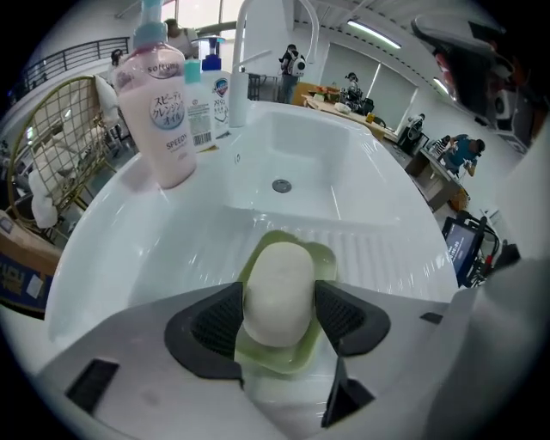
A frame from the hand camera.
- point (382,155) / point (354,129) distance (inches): 7
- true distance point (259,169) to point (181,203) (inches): 11
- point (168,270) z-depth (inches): 4
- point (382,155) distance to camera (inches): 10
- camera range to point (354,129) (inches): 14
